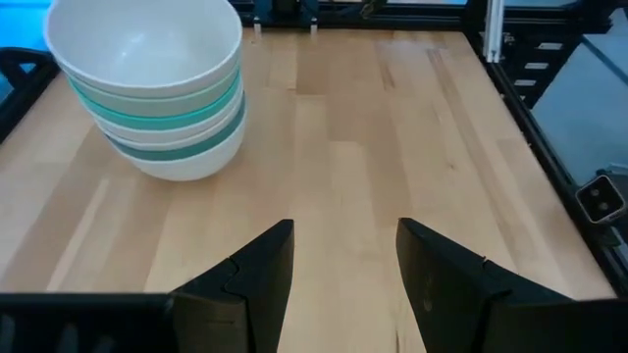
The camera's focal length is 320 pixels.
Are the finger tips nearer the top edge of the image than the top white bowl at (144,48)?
No.

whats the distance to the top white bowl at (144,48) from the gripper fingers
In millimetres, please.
The top white bowl at (144,48) is 340 millimetres away.

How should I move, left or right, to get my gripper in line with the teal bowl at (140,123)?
Left!

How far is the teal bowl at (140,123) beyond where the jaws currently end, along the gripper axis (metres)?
0.171 metres or so.

